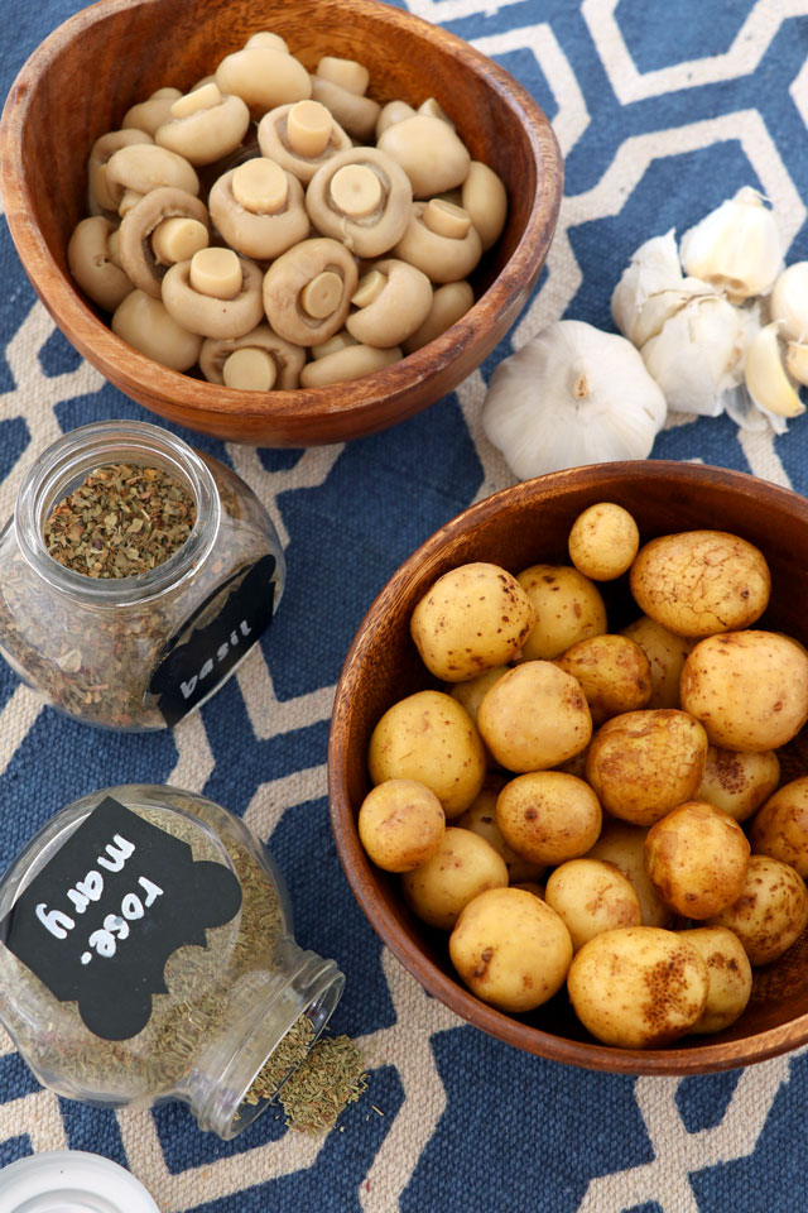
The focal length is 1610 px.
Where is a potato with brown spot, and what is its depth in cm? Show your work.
Position in the image: (638, 987)
Opposite edges: (567, 987), (708, 986)
Span in the image = √((708 − 567)² + (987 − 986)²) = 141 px
Real span ≈ 3.6 cm
Depth = focal length × real span ÷ span in the image = 1610 × 3.6 ÷ 141 = 41.1 cm
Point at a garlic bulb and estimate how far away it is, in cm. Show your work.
Position in the image: (572, 401)
Opposite edges: (482, 416), (659, 388)
Span in the image = √((659 − 482)² + (416 − 388)²) = 179 px
Real span ≈ 6.0 cm
Depth = focal length × real span ÷ span in the image = 1610 × 6.0 ÷ 179 = 54.0 cm
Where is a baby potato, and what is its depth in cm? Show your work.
Position in the image: (701, 581)
Opposite edges: (629, 578), (770, 586)
Span in the image = √((770 − 629)² + (586 − 578)²) = 141 px
Real span ≈ 4.0 cm
Depth = focal length × real span ÷ span in the image = 1610 × 4.0 ÷ 141 = 45.7 cm
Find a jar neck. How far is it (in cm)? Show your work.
Position in the image: (72, 474)
Opposite edges: (14, 517), (216, 497)
Span in the image = √((216 − 14)² + (517 − 497)²) = 203 px
Real span ≈ 5.7 cm
Depth = focal length × real span ÷ span in the image = 1610 × 5.7 ÷ 203 = 45.2 cm
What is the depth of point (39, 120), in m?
0.490
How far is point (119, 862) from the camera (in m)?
0.445
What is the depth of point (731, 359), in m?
0.556
